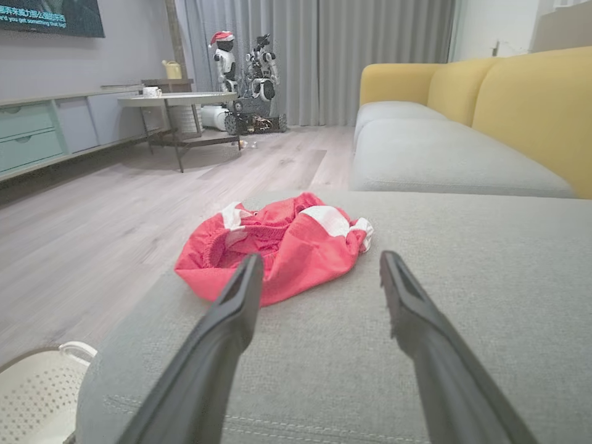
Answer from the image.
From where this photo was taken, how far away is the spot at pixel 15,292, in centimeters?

95.8 cm

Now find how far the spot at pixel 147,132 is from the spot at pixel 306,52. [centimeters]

207.1 cm

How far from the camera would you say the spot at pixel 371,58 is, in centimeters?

344.5 cm

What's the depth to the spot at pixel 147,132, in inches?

99.9 in

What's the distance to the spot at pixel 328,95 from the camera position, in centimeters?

370.3 cm

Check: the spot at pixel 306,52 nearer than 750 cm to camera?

Yes

